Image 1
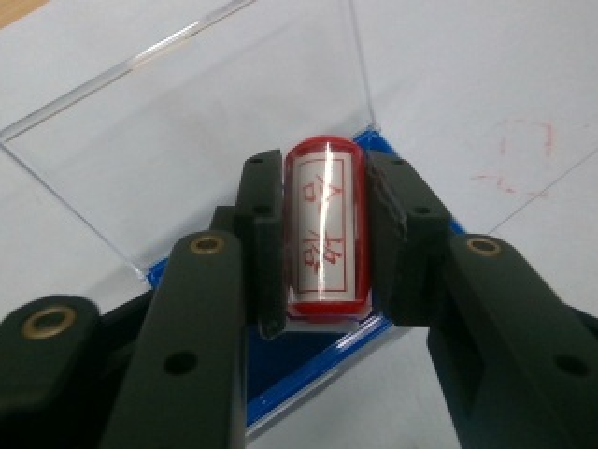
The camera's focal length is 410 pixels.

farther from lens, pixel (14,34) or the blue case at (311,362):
pixel (14,34)
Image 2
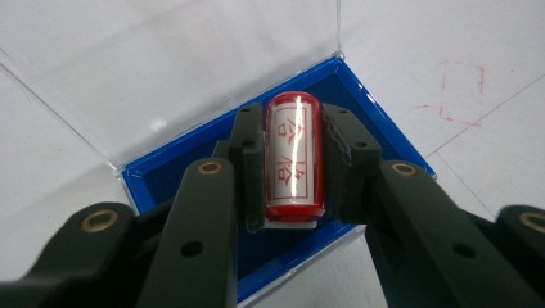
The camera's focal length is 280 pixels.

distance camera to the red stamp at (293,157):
101 mm
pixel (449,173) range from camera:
153 mm
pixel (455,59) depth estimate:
177 mm
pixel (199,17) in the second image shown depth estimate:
190 mm
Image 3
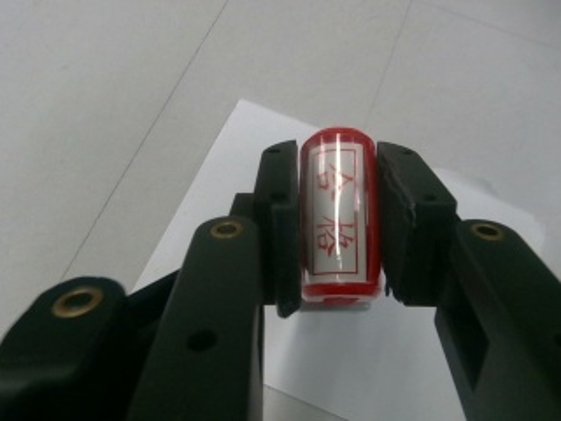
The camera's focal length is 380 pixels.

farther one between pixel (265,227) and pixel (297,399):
pixel (297,399)
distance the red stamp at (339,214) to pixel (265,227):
24 mm
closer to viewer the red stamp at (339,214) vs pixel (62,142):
the red stamp at (339,214)
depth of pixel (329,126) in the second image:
101 mm
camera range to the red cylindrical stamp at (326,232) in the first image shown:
101 mm
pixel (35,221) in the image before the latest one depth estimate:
147 mm
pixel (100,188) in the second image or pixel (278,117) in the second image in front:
pixel (278,117) in the second image
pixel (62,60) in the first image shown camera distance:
259 mm
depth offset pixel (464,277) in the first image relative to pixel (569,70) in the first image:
-154 mm
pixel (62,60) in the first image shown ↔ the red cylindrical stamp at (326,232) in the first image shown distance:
250 mm
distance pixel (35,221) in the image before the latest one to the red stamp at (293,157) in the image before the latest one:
145 mm
